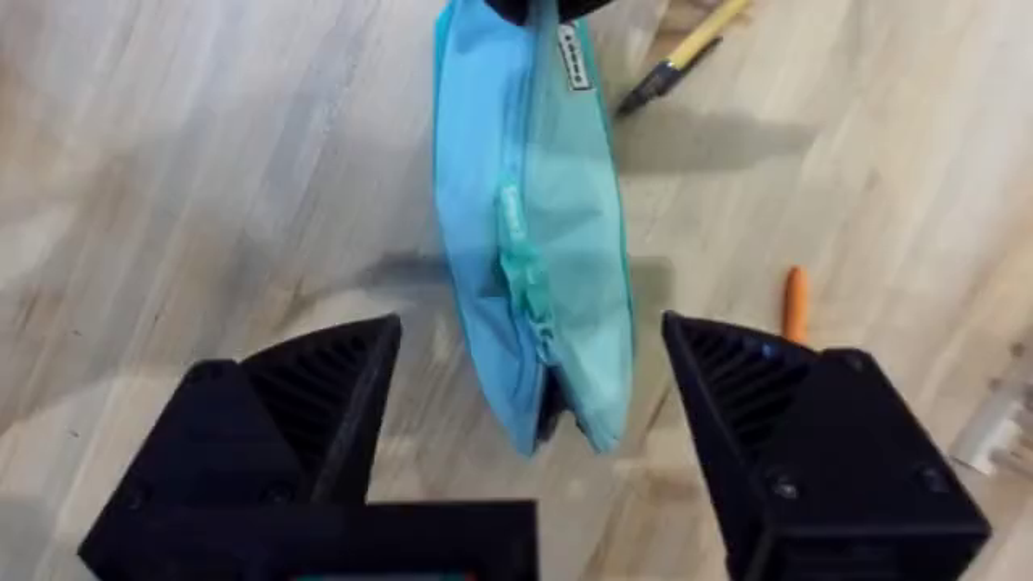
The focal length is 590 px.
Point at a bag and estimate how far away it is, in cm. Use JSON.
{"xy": [525, 178], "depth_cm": 24.0}
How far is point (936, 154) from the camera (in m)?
0.332
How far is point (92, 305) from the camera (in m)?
0.316
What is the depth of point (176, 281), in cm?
31.7
